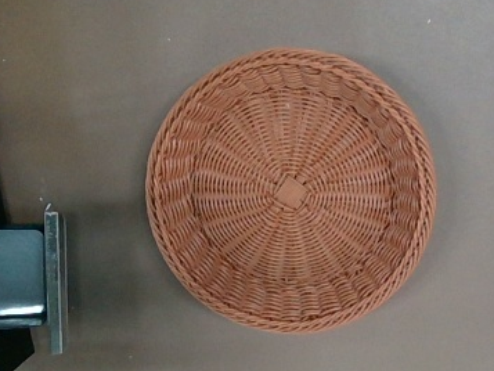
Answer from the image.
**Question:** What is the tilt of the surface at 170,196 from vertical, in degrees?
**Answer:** 36°

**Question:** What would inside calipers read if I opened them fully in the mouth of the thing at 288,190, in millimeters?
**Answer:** 273 mm

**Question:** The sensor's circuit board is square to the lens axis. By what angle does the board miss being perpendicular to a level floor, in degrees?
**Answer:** 76°

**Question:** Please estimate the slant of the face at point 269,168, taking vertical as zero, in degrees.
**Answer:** 89°

